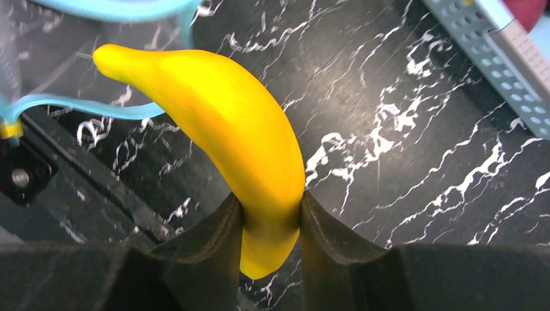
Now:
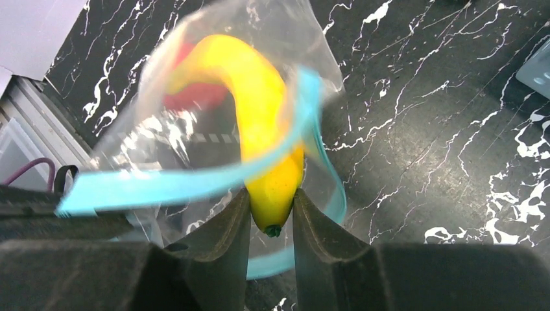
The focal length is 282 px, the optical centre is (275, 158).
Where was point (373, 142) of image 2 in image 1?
[285, 45]
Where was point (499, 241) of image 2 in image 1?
[379, 146]
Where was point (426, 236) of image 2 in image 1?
[322, 142]
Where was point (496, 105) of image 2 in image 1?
[399, 21]
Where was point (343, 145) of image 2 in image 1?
[256, 45]
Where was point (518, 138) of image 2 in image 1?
[410, 55]
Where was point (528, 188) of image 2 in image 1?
[408, 102]
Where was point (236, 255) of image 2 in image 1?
on the gripper
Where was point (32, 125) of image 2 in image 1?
out of view
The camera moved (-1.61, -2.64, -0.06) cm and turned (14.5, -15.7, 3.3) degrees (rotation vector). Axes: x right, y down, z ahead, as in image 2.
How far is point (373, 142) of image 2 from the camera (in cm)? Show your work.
In image 1: (285, 45)
Lens distortion: small
Without the rotation = (285, 45) rotated by (-14.5, 15.7, -3.3) degrees = (358, 116)
Shift in y = 116 − 142 = -26 px
Pixels from centre = 116 − 158 = -42 px
Depth = (focal length × move down − pixels from centre × move ahead) / shift = (282 × (-2.64) − (-42) × (-0.06)) / (-26) = (-744.48 − 2.52) / (-26) = -747 / (-26) = 28.7 cm
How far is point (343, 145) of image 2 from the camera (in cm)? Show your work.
In image 1: (256, 45)
Lens distortion: small
Without the rotation = (256, 45) rotated by (-14.5, 15.7, -3.3) degrees = (329, 120)
Shift in y = 120 − 145 = -25 px
Pixels from centre = 120 − 158 = -38 px
Depth = (focal length × move down − pixels from centre × move ahead) / shift = (282 × (-2.64) − (-38) × (-0.06)) / (-25) = (-744.48 − 2.28) / (-25) = -746.76 / (-25) = 29.9 cm
